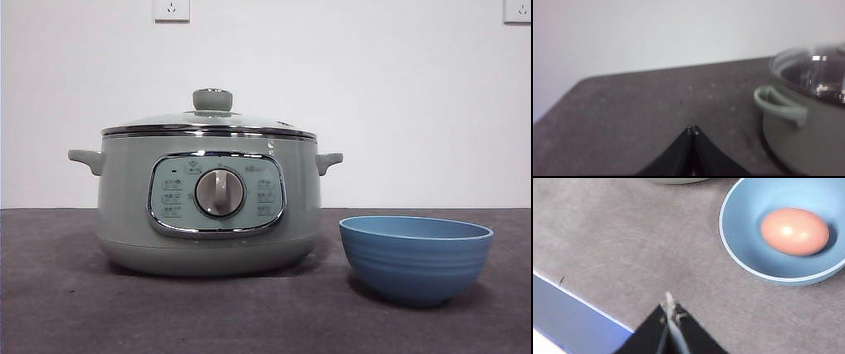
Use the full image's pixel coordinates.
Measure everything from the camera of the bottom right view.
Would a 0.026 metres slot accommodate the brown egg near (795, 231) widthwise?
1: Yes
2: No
2
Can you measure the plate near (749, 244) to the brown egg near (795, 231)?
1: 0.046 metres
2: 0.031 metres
1
